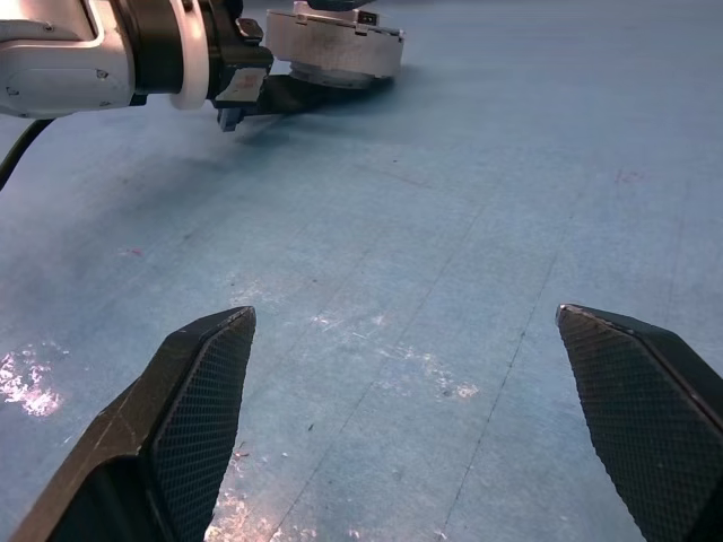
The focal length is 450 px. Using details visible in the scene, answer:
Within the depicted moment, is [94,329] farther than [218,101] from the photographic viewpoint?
No

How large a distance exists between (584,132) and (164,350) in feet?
0.923

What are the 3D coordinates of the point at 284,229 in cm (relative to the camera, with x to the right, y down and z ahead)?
(-3.7, -2.2, 23.2)

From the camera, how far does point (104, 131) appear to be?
0.370 m

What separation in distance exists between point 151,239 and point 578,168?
0.768ft

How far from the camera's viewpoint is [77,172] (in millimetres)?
321

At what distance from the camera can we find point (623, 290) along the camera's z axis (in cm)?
16.9

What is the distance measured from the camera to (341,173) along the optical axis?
0.882 feet

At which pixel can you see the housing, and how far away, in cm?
(336, 49), 30.4 cm

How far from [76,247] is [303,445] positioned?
0.186 meters

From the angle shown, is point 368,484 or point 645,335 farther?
point 368,484

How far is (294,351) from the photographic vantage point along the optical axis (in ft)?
0.555

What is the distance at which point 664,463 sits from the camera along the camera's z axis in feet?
0.222

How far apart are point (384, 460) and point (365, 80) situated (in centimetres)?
27.4

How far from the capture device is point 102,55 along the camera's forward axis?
21.6 cm

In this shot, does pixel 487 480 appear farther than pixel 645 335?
Yes

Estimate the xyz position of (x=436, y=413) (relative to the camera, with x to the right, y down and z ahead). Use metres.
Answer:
(0.026, 0.046, 0.143)

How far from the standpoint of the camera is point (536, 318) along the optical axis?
16.5 cm
